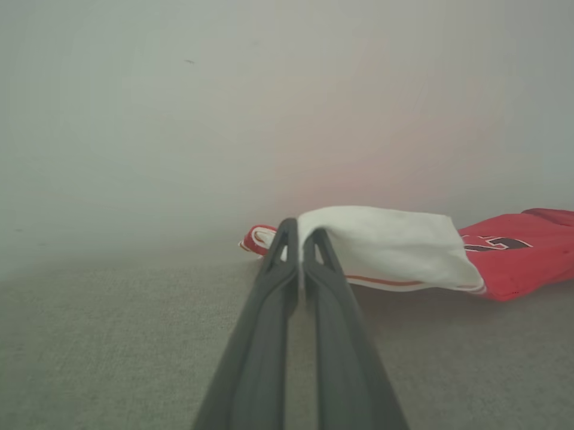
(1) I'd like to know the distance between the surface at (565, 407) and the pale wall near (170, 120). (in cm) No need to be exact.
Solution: Roughly 44cm
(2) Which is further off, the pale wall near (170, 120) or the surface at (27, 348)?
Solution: The pale wall near (170, 120)
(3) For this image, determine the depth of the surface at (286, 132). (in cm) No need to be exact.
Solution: Roughly 40cm
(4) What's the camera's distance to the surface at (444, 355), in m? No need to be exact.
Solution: Roughly 0.19m
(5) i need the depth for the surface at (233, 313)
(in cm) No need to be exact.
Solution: Roughly 23cm
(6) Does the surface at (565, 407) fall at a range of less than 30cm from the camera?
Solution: Yes
